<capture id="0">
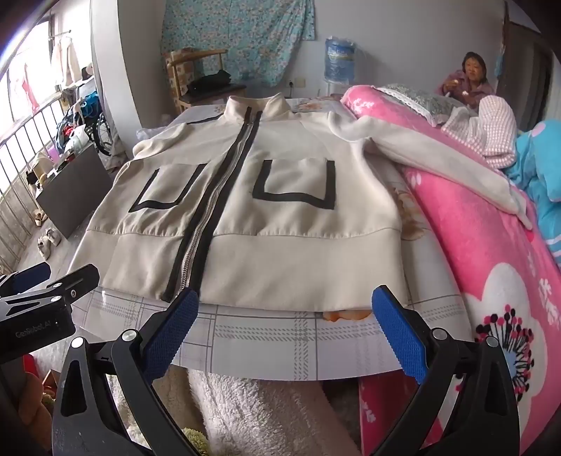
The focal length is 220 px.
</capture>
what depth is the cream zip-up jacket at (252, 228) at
25.4 cm
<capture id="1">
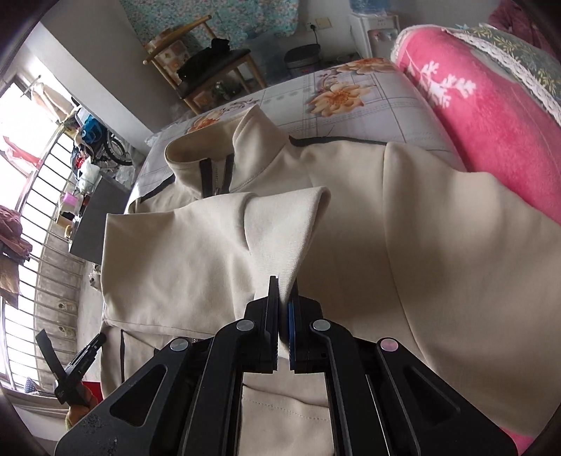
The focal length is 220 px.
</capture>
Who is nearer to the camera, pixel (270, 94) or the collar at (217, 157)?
The collar at (217, 157)
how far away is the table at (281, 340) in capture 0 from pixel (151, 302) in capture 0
15.4 cm
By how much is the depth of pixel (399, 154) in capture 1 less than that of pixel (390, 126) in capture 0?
24.0 cm
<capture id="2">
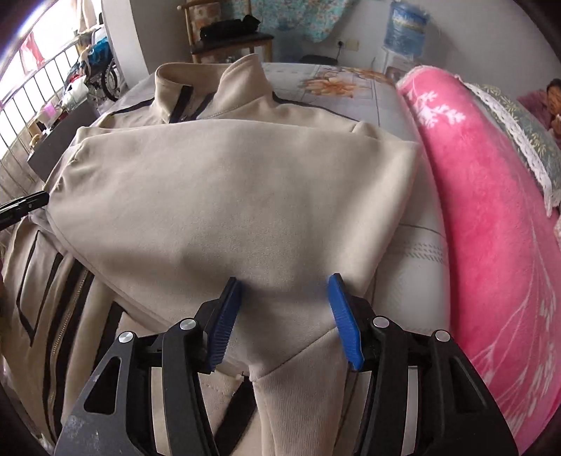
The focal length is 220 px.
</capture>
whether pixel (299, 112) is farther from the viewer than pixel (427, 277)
Yes
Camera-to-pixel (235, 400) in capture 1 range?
4.7 cm
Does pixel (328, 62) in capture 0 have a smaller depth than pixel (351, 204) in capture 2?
No
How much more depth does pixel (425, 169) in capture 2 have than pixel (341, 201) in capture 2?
4.2 cm
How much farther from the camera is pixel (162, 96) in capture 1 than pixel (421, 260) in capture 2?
105.6 cm
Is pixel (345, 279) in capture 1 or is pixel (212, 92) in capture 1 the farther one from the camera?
Pixel (212, 92) in capture 1
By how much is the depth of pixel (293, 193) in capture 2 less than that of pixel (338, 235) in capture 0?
11.5 cm
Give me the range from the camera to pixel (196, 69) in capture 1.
76.8 cm
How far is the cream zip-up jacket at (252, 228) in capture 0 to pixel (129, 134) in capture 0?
178.0 cm
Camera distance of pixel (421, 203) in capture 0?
30.5 cm
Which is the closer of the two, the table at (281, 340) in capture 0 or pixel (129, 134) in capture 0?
The table at (281, 340) in capture 0
